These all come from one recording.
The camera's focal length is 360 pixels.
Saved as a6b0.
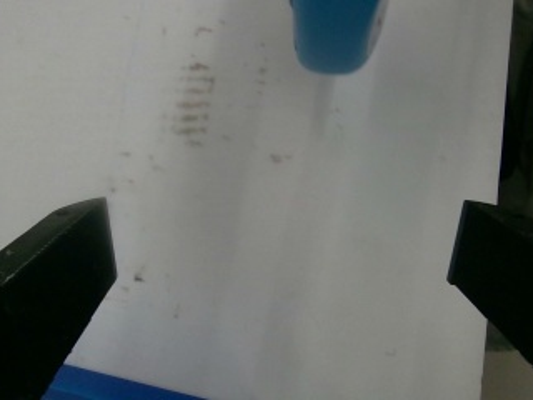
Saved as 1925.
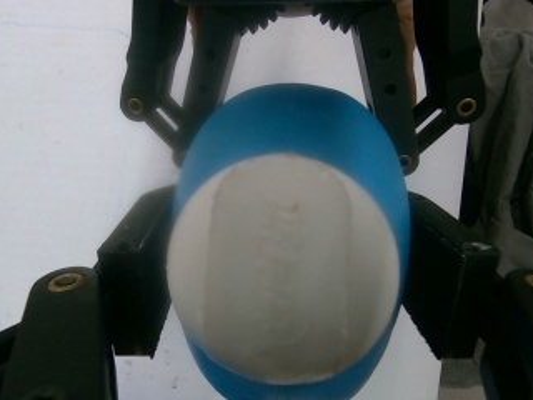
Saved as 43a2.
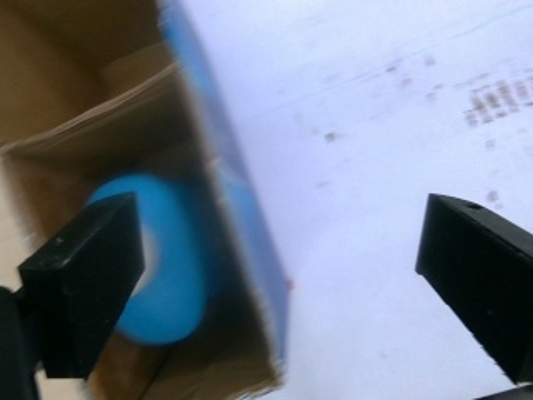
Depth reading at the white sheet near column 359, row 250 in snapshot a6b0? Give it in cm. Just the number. 27.3
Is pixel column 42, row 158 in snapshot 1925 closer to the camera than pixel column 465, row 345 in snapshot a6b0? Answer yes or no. No
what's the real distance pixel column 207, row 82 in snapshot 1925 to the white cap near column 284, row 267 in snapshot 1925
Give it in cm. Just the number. 5.6
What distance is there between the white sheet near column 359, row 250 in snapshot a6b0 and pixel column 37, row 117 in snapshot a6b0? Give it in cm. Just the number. 29.6
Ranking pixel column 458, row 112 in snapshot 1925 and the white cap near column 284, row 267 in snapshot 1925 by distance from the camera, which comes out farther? pixel column 458, row 112 in snapshot 1925
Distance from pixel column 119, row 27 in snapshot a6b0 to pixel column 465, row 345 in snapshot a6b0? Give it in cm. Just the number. 37.6
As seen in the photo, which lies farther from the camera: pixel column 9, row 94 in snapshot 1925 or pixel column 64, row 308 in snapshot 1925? pixel column 9, row 94 in snapshot 1925
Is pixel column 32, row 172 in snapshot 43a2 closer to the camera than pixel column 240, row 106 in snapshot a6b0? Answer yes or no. Yes
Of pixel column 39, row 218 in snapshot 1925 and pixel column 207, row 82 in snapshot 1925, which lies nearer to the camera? pixel column 207, row 82 in snapshot 1925
